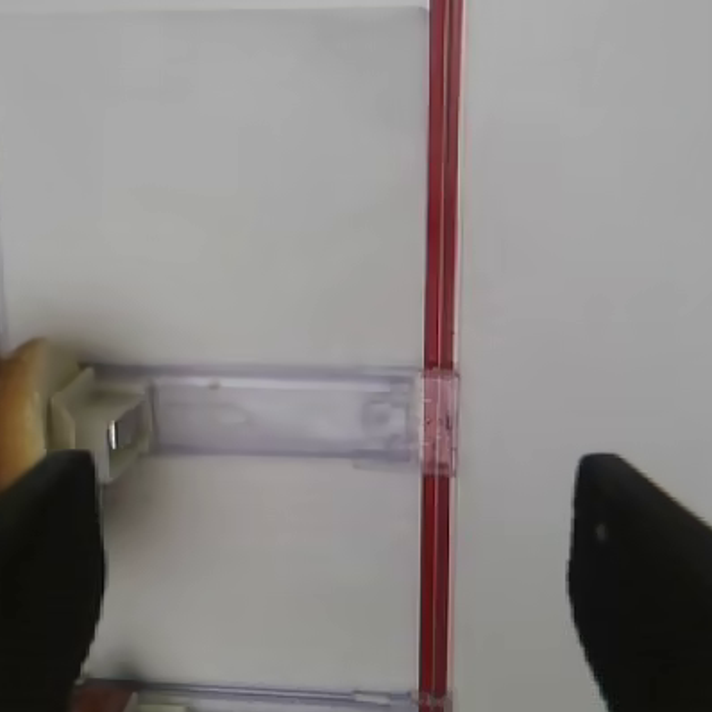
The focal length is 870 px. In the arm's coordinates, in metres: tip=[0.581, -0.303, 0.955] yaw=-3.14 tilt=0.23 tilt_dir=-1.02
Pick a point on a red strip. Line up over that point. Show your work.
Red strip: pixel (446, 2)
Going straight down, the gripper lands at: (399, 279)
Gap right in the picture ≈ 0.012 m
Gap up in the picture ≈ 0.092 m
Picture right, in the arm's axes = (cos(yaw), sin(yaw)) = (cos(-3.14), sin(-3.14)) = (-1.000, -0.002)
Picture up, in the arm's axes = (-sin(yaw), cos(yaw)) = (0.002, -1.000)
Move = gap right × picture right + gap up × picture up = 0.012 × (-1.000, -0.002) + 0.092 × (0.002, -1.000) = (-0.012, -0.092) m
Goal = tip + move = (0.581, -0.303) + (-0.012, -0.092) = (0.569, -0.395) m
Distance to move = √((-0.012)² + (-0.092)²) = 0.093 m
Already lined up (within 0.02 m)? 0.093 ≥ 0.02, so no
